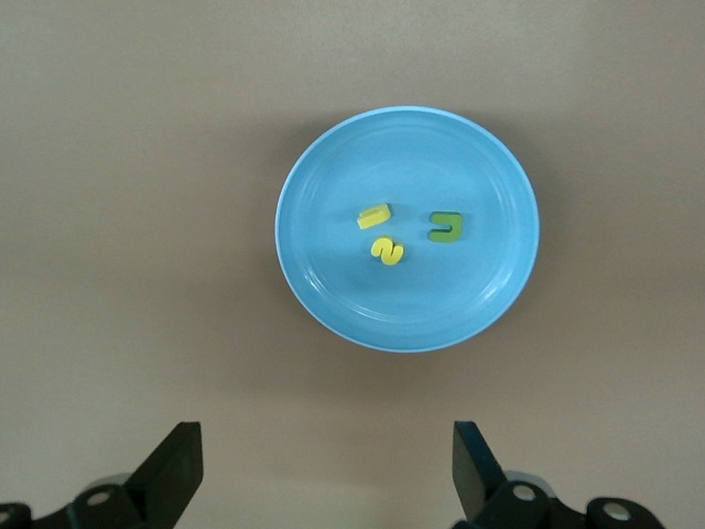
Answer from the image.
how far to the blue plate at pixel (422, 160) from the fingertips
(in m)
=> Measured at the fingertips, my distance to the blue plate at pixel (422, 160) is 0.215 m.
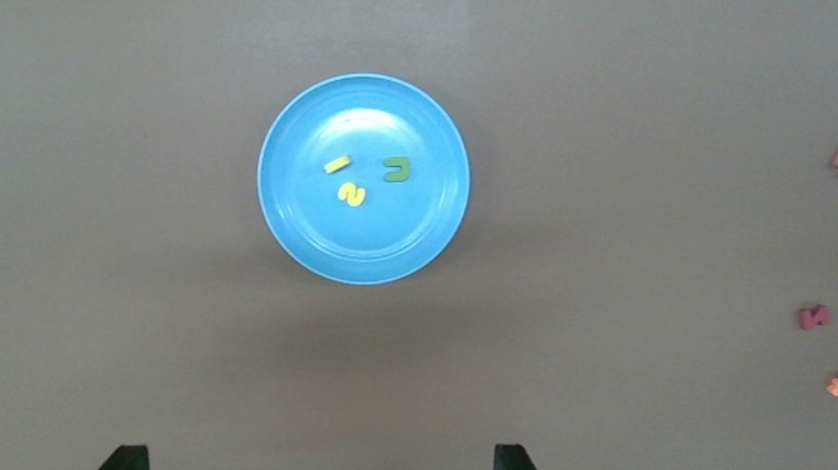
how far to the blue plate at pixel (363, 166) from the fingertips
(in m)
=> Measured at the fingertips, my distance to the blue plate at pixel (363, 166) is 0.417 m.
